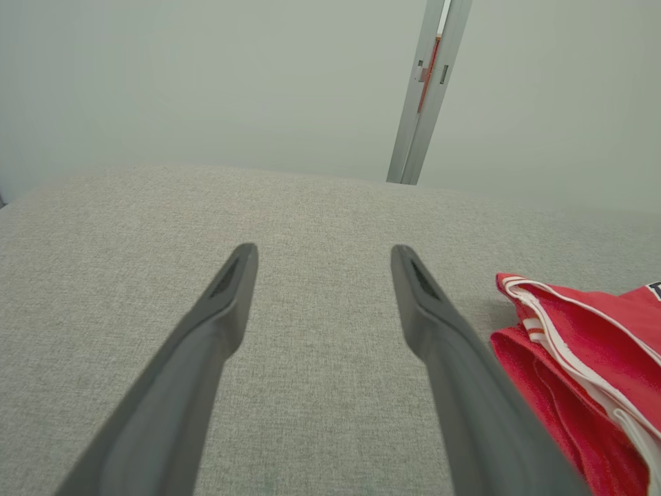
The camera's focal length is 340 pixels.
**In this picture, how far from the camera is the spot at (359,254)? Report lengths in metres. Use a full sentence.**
From the lens, the spot at (359,254) is about 0.306 metres away.

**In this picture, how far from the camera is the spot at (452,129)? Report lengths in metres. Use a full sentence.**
From the lens, the spot at (452,129) is about 0.715 metres away.

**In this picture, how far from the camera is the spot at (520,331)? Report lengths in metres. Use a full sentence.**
From the lens, the spot at (520,331) is about 0.236 metres away.

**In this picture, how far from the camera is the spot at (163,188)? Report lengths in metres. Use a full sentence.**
From the lens, the spot at (163,188) is about 0.372 metres away.

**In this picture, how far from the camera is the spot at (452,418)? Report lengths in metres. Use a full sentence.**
From the lens, the spot at (452,418) is about 0.068 metres away.

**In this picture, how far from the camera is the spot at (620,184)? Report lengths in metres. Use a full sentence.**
From the lens, the spot at (620,184) is about 0.796 metres away.

